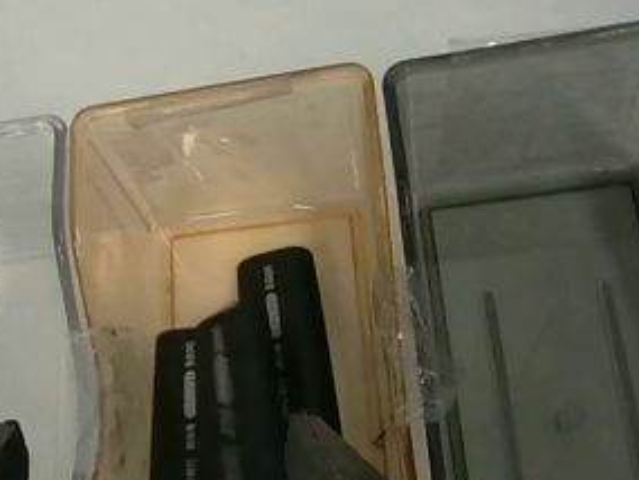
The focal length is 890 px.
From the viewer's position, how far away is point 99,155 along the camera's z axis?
0.242 m

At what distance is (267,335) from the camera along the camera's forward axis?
249mm

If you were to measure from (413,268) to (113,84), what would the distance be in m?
0.151

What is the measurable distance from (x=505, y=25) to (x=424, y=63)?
0.088 m

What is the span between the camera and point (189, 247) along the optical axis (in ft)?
0.930

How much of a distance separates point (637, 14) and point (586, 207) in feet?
0.231

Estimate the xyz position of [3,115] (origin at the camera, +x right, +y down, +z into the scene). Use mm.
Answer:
(-116, -46, 319)

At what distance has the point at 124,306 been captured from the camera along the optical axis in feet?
0.796

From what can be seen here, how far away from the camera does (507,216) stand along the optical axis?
0.906 ft

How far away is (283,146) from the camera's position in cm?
25.1

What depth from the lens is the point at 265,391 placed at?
0.776 feet

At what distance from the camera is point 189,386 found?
0.784 ft

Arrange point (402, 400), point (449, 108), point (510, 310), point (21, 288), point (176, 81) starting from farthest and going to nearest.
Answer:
point (176, 81) > point (21, 288) > point (510, 310) > point (449, 108) > point (402, 400)

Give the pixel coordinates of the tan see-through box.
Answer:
[227,151]

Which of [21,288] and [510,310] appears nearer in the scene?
[510,310]

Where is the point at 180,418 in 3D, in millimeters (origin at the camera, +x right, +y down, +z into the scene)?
(-38, 49, 237)

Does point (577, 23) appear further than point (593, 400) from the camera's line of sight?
Yes

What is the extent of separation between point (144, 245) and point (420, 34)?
0.118 meters
